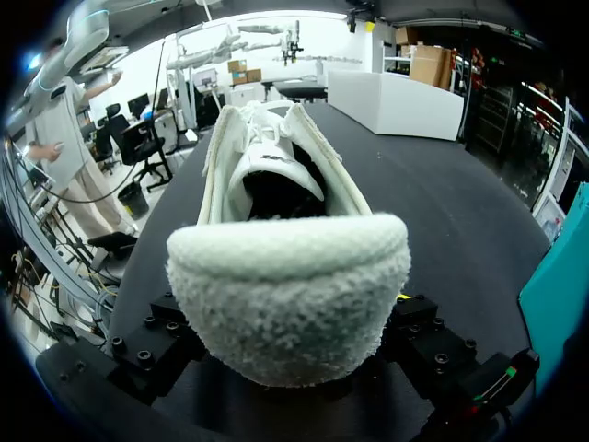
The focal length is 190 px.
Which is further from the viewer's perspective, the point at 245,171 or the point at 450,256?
the point at 450,256

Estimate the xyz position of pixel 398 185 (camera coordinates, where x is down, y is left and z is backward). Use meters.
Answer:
(-0.042, -0.137, -0.232)

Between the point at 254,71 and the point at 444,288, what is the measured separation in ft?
13.882

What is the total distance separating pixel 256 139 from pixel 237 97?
3.712 metres

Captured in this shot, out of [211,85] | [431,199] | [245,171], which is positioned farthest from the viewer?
[211,85]

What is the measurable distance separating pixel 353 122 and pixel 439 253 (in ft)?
1.340

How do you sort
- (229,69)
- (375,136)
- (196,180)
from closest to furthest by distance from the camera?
1. (196,180)
2. (375,136)
3. (229,69)

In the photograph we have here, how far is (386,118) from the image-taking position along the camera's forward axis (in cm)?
35.5

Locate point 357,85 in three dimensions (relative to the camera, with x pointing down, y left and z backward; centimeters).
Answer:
(-33.2, -15.4, -39.1)

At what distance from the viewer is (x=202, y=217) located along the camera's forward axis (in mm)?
82

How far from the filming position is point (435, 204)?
7.95 inches

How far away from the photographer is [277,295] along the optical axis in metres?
0.038

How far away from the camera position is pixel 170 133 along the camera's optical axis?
6.136ft

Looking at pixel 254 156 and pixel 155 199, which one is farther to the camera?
pixel 155 199

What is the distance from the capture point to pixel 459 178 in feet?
0.834

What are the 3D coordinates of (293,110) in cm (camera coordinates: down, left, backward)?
(-6.5, 0.2, -10.7)

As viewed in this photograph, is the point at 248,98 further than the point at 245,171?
Yes

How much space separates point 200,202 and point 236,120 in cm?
14.5

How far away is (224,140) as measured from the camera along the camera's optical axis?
3.93 inches

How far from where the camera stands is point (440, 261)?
142 mm

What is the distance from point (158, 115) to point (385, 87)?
1968 millimetres

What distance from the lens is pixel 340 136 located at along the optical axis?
1.199 ft

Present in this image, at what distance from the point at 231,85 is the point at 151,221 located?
13.726 ft
